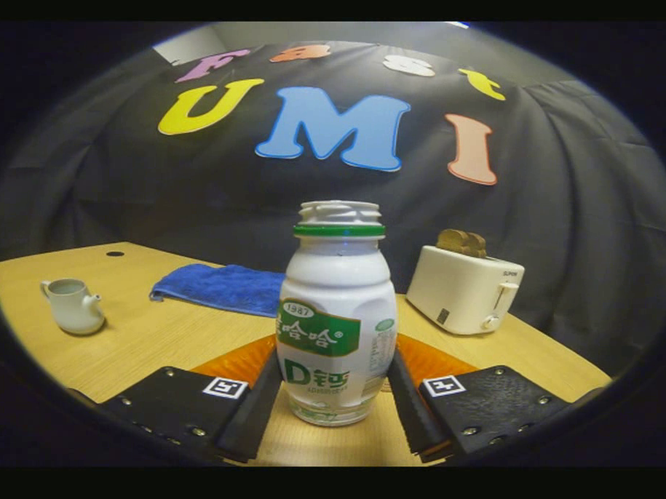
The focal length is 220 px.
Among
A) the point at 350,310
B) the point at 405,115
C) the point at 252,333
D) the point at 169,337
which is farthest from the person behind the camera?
the point at 405,115

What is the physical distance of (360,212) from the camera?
94mm

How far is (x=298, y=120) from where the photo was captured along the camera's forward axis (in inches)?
17.36

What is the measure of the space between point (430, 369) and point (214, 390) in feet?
0.326

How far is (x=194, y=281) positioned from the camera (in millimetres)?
326

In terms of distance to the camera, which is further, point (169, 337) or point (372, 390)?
point (169, 337)

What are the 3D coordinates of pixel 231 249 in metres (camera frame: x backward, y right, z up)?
(-0.513, -0.253, 0.004)

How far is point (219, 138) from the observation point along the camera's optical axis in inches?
17.52

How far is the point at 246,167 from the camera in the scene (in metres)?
0.467

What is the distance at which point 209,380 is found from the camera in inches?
2.49

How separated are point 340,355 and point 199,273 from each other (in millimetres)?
390

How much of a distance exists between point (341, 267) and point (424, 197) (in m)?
0.481

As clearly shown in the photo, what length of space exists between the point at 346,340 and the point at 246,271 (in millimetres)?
412

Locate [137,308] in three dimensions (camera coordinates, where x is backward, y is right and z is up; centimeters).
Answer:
(-21.5, -29.6, -9.6)

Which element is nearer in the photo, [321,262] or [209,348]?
[321,262]

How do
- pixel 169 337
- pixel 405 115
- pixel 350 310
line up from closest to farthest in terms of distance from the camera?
pixel 350 310, pixel 169 337, pixel 405 115

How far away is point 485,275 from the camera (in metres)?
0.292

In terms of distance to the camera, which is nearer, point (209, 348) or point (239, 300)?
point (209, 348)

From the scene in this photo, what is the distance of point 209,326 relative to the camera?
24.8 cm

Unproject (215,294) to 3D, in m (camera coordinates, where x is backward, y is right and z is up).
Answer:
(-0.314, -0.190, -0.082)

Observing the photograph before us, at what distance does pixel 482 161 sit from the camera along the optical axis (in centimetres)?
46.0

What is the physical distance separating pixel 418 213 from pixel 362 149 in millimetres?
218

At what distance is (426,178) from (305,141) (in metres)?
0.308
